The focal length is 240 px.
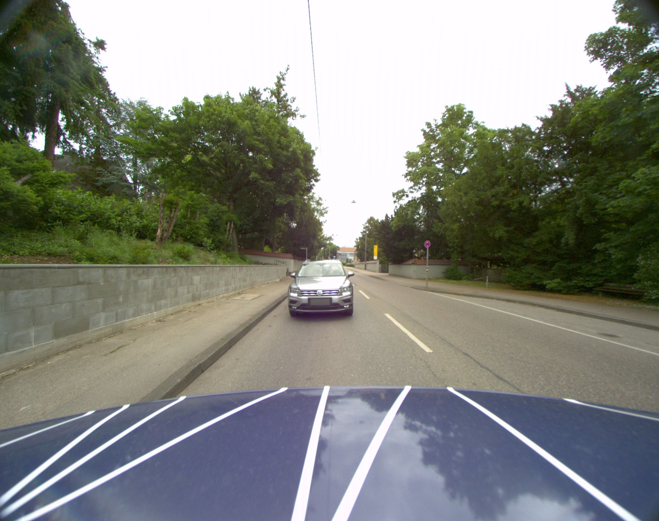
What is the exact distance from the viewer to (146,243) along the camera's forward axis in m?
9.42

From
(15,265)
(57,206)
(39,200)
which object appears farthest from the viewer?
(57,206)

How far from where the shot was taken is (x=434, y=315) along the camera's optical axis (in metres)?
7.46

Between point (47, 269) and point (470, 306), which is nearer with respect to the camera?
point (47, 269)

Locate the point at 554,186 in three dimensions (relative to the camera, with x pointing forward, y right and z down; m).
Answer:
(14.08, 12.97, -4.27)

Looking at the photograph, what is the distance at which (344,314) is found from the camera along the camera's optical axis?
6.20 metres

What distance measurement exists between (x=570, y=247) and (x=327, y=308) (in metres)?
15.1

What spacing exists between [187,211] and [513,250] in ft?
59.4

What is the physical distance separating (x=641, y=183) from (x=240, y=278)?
534 inches

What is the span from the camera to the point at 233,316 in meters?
6.70

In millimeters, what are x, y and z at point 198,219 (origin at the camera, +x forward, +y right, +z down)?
(11810, -6445, -1995)

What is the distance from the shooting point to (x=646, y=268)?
8660mm

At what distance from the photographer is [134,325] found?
478cm

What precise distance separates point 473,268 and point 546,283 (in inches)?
468

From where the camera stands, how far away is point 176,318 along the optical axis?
6056 mm

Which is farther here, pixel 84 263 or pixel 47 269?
pixel 84 263

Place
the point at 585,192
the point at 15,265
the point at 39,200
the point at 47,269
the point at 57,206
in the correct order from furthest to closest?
the point at 585,192 > the point at 57,206 > the point at 39,200 > the point at 47,269 > the point at 15,265

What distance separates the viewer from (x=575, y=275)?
12199mm

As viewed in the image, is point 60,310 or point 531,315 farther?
point 531,315

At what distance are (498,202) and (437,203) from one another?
1045 cm

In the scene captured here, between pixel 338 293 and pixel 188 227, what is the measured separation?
357 inches

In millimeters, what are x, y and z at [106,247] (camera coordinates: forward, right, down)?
(7094, -6646, -372)

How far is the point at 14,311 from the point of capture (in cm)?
293
